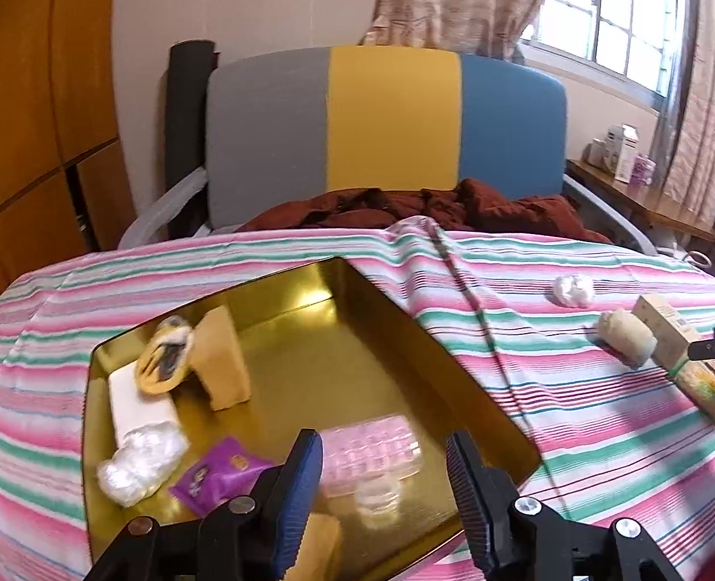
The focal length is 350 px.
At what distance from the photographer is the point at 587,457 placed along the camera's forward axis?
0.216m

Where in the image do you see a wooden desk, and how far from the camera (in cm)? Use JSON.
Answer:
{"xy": [644, 201], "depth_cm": 87.2}

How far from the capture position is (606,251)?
0.523 m

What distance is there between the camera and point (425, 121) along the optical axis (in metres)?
0.927

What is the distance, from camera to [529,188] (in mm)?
996

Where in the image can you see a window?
[609,6]

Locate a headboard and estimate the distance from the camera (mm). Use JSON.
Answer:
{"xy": [385, 115], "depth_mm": 924}

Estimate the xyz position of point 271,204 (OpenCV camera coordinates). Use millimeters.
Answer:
(-264, -266, 1035)

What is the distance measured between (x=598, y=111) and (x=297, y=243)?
1.452 meters

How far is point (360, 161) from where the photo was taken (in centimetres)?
97.4

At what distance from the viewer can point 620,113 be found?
109.8 cm

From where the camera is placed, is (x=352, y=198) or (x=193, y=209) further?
(x=193, y=209)

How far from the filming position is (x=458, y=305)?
37.8 centimetres

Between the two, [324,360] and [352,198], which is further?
[352,198]

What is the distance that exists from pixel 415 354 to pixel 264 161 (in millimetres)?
882

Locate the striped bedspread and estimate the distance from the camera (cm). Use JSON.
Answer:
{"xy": [591, 412], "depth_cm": 25.6}

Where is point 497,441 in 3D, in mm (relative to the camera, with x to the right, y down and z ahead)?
(96, 101, 210)

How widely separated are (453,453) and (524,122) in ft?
3.673

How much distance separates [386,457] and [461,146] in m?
0.968

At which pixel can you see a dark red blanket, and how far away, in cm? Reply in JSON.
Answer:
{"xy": [438, 208], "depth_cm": 85.5}

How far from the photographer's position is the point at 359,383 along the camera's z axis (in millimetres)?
293

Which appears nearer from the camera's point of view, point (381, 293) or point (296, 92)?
point (381, 293)
